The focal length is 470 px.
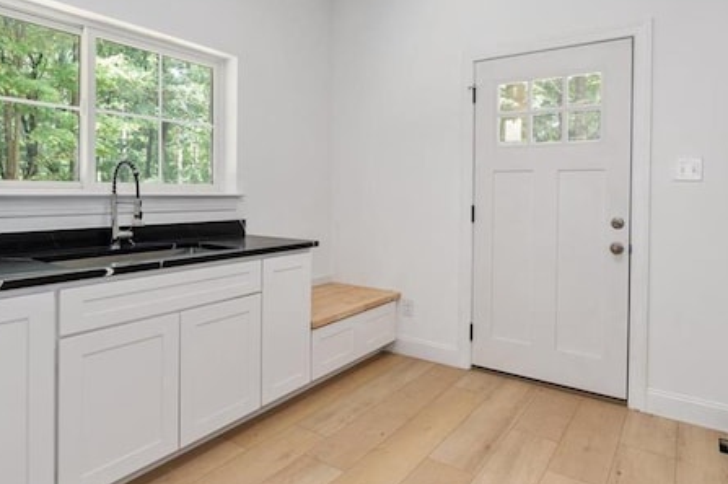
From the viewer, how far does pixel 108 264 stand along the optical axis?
1.83 m

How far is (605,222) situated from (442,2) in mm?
1775

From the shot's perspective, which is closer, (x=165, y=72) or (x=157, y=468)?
(x=157, y=468)

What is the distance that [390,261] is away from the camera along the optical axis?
3.49 m

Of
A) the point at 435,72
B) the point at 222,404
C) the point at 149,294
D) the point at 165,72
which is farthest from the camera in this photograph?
the point at 435,72

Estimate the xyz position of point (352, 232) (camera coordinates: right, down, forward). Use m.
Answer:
(-0.09, -0.09, 3.65)

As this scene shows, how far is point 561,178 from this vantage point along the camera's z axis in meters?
2.78

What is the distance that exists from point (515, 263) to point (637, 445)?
1.12m

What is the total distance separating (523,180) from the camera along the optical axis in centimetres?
290

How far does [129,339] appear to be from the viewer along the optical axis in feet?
5.96

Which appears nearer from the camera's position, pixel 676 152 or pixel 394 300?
pixel 676 152

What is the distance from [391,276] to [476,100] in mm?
1367

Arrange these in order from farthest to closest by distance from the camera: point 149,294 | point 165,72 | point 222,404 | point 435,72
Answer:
point 435,72 → point 165,72 → point 222,404 → point 149,294

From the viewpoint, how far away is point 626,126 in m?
2.55

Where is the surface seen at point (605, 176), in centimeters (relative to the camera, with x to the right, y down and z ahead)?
(136, -37, 265)

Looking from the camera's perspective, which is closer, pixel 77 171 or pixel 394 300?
pixel 77 171

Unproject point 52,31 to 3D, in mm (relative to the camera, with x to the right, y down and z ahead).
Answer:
(-1470, -995, 2168)

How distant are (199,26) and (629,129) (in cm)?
248

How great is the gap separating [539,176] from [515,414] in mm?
1355

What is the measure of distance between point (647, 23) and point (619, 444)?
7.00 ft

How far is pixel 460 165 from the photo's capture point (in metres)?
3.11

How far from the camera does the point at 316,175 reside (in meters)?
3.59

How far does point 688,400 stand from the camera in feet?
8.23
